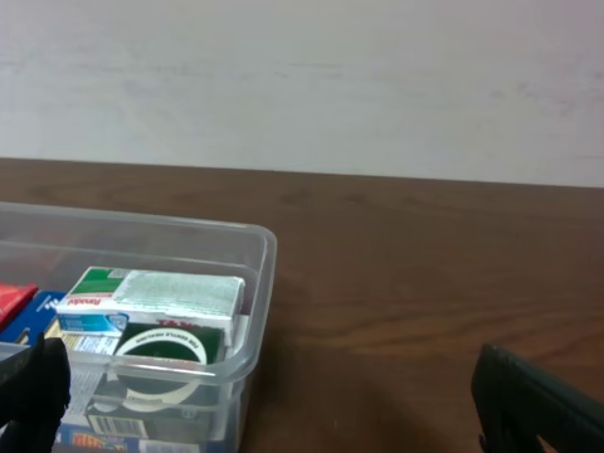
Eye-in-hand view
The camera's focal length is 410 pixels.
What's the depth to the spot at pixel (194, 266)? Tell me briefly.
About 30.3 centimeters from the camera.
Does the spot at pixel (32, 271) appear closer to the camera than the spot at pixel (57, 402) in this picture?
Nope.
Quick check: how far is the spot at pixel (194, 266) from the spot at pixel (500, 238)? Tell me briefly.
I get 36.3 centimeters.
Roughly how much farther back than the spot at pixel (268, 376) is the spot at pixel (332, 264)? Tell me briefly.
Around 12.6 centimeters deeper.
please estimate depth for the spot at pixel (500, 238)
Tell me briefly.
49.1 centimeters, roughly.
